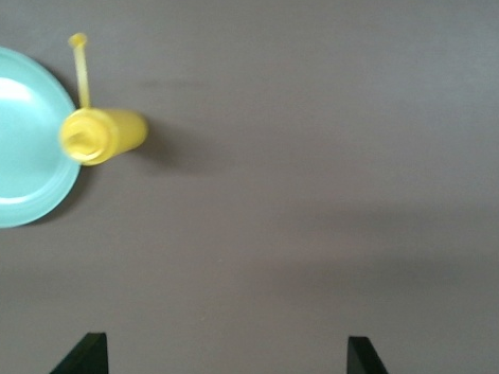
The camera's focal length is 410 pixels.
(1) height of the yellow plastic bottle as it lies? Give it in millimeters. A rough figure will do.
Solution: 154 millimeters
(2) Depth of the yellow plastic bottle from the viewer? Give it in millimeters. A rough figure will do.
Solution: 334 millimeters
